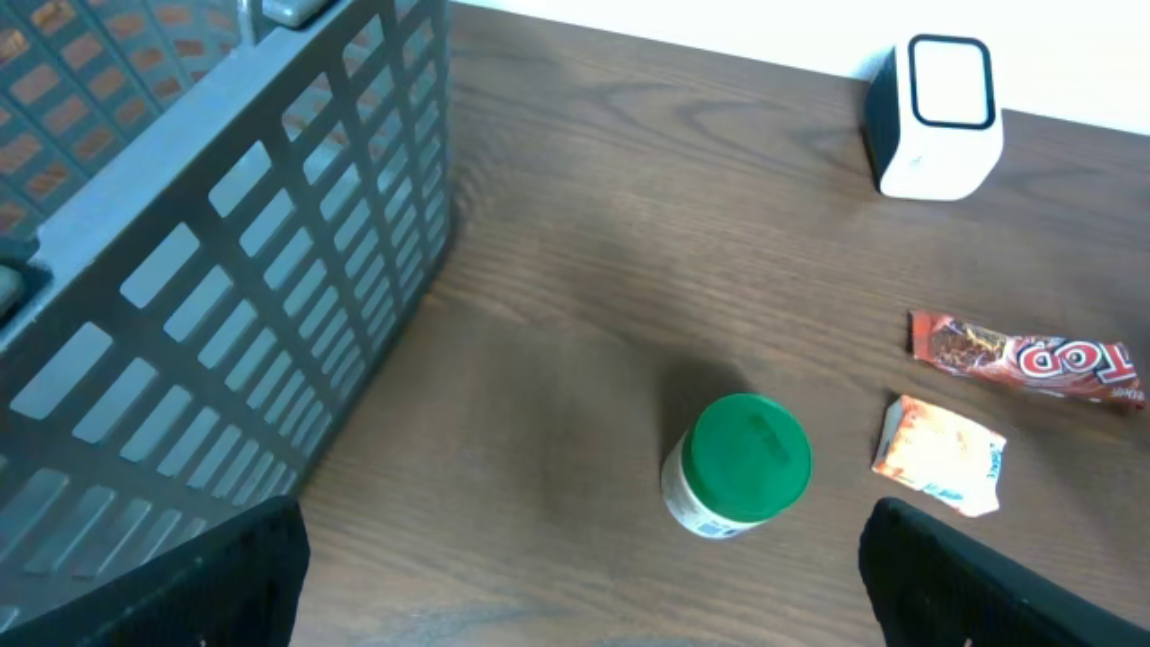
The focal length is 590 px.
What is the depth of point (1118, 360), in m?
0.419
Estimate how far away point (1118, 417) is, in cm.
42.3
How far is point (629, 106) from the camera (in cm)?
53.7
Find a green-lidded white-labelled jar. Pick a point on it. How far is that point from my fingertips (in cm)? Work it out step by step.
Where the fingertips would meet: pixel (574, 531), depth ~ 9.5 cm
Green-lidded white-labelled jar: pixel (741, 460), depth ~ 30.6 cm
Forward = object depth - fingertip depth = 30.6 - 9.5 = 21.1 cm
Right of the fingertips ~ 8.6 cm
Down from the fingertips ~ 3.8 cm
Straight-line distance = sqrt(forward**2 + right**2 + down**2) = sqrt(21.1**2 + 8.6**2 + 3.8**2) = 23.1 cm
